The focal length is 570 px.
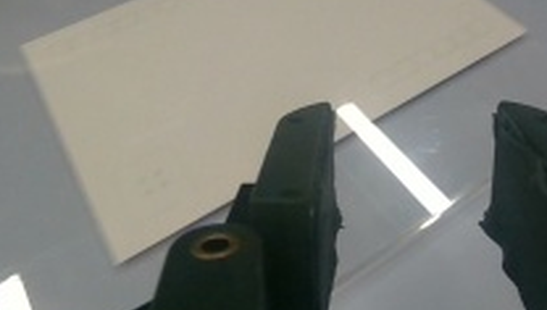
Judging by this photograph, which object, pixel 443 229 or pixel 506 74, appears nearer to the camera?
pixel 443 229

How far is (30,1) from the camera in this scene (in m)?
0.300

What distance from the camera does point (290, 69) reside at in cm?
24.3

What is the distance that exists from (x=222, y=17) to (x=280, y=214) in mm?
211

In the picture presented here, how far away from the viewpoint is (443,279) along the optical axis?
0.580 feet

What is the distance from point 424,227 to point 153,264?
9.0 centimetres

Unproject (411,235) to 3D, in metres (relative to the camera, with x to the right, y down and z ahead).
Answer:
(0.046, 0.027, 0.187)

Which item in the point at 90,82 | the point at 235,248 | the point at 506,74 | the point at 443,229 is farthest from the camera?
the point at 90,82

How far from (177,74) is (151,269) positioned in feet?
0.292

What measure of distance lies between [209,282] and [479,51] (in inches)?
7.86

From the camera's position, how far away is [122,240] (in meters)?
0.206

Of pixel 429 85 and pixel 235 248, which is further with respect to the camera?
pixel 429 85

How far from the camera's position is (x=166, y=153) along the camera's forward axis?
22.6 cm

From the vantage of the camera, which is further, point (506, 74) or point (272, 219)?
point (506, 74)

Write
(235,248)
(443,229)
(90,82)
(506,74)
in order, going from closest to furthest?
(235,248) → (443,229) → (506,74) → (90,82)

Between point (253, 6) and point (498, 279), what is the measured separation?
6.59 inches

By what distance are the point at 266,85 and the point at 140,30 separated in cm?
7.4

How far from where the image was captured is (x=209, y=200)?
0.210 m

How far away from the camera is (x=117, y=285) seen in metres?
0.197

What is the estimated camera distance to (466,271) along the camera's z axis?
0.579 ft

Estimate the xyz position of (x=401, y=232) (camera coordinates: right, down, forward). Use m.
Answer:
(0.043, 0.026, 0.189)

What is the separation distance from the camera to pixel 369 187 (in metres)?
0.201

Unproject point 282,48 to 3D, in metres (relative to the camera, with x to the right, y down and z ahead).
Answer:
(0.005, -0.047, 0.251)
